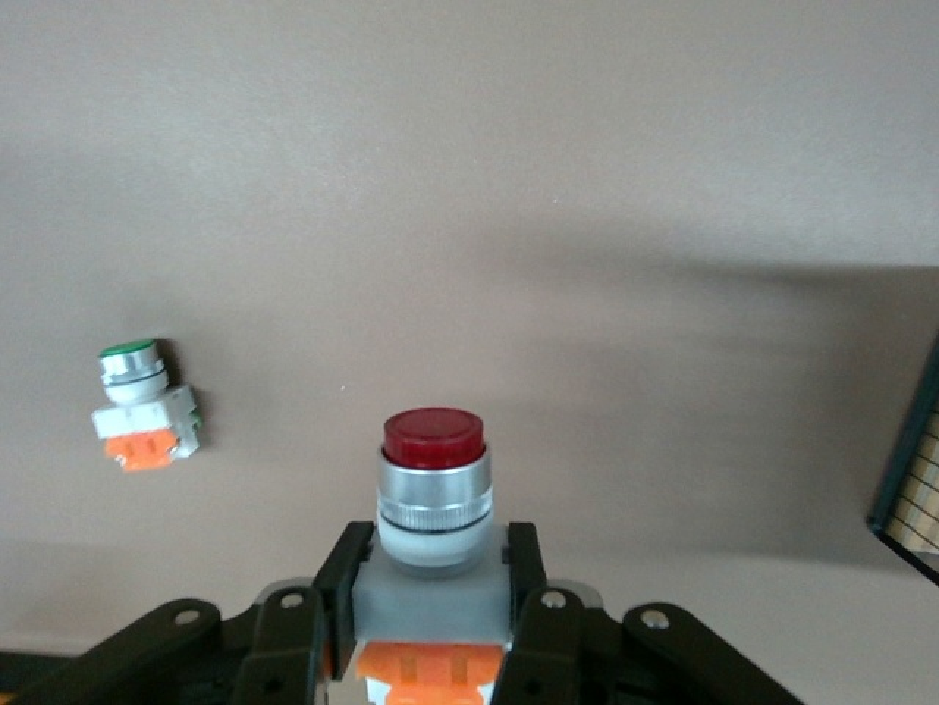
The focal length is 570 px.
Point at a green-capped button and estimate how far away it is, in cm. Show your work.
Location: (143, 404)
Edges: (122, 346), (162, 466)
Size in the image = sqrt((162 - 122)**2 + (466 - 346)**2) = 126 px
Physical size ~ 6.3 cm
Depth = focal length * physical size / size in the image = 570 * 6.3 / 126 = 28.5 cm
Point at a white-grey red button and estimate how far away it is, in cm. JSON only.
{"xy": [433, 507], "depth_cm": 12.7}
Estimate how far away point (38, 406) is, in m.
0.31
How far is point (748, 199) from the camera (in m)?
0.28
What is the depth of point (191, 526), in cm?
32.9
